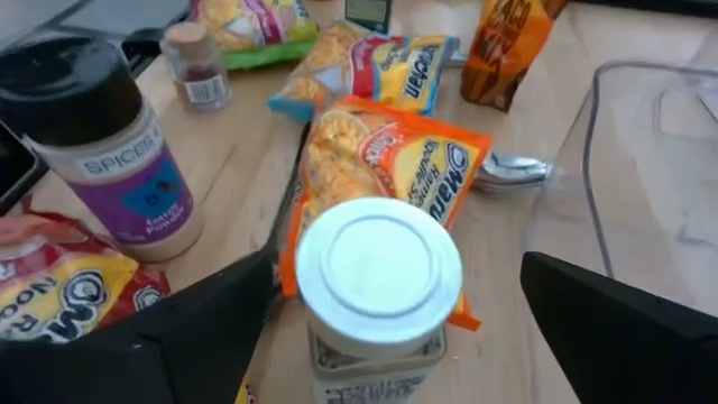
(1) To slide the yellow snack packet at (362, 63) away from the spice jar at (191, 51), which way do I push it, left or right, from the camera's view?
Solution: Right.
(2) If the yellow snack packet at (362, 63) and the spice jar were both pushed rightward across the camera's view, which of the yellow snack packet at (362, 63) or the spice jar would be in the lead?
Solution: The yellow snack packet.
(3) If you stood in front of the camera looking at it, would the black lid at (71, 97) be on your left?
Solution: No.
(4) Which statement about distance from the camera is true: the black lid is nearer or the yellow snack packet at (362, 63) is nearer?
Solution: The black lid is nearer.
(5) Dragging both straight at the camera, does the spice jar reach it before the black lid?
Solution: No.
